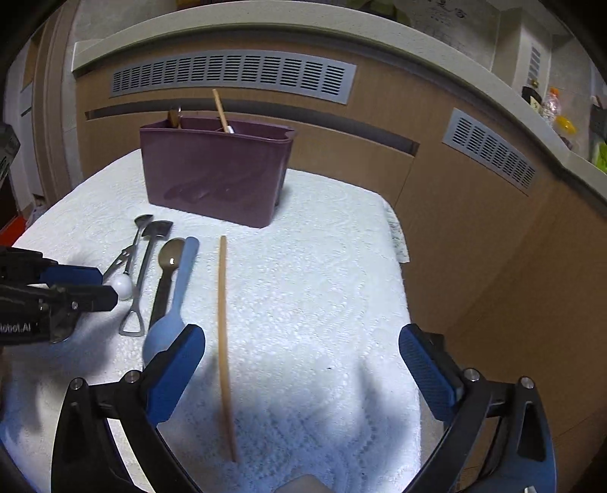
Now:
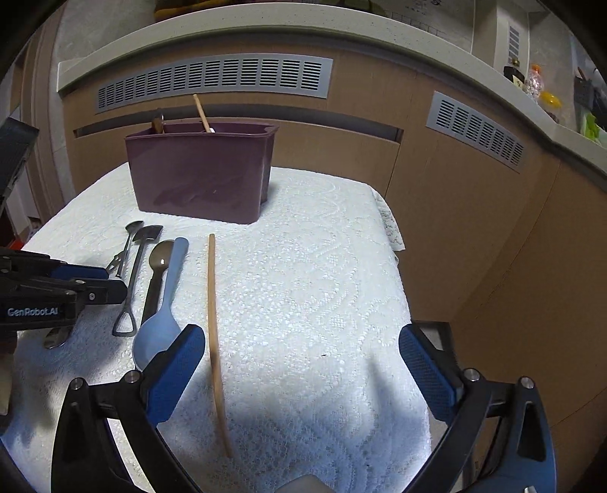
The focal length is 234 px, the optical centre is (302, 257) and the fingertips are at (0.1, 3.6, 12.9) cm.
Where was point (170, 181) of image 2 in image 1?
[182, 176]
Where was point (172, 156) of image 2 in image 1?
[186, 151]
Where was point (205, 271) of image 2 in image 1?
[215, 274]
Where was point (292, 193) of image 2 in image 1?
[305, 198]
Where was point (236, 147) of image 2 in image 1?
[256, 151]
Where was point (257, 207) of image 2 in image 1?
[270, 212]
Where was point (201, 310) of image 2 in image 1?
[210, 315]
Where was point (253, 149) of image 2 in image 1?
[271, 154]
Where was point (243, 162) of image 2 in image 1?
[259, 165]
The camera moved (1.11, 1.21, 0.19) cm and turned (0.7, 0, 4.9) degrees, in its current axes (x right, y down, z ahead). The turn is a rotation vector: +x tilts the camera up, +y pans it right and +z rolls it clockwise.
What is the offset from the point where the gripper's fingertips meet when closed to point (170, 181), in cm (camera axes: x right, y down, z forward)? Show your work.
In image 1: (182, 176)
Lens distortion: too large to triangulate
Depth ~ 22.6 cm
Right of the camera ~ -15.0 cm
Down from the camera ~ -8.7 cm
From the fingertips = (right, down, depth) - fingertips = (-15.0, -8.7, 22.6) - (0.1, 3.6, 12.9) = (-15.1, -12.3, 9.7) cm
Between the fingers? no
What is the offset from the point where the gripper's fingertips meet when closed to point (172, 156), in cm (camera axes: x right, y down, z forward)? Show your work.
In image 1: (186, 151)
Lens distortion: too large to triangulate
Depth ~ 20.7 cm
Right of the camera ~ -13.9 cm
Down from the camera ~ -10.8 cm
From the fingertips = (right, down, depth) - fingertips = (-13.9, -10.8, 20.7) - (0.1, 3.6, 12.9) = (-14.0, -14.4, 7.8) cm
Between the fingers? no
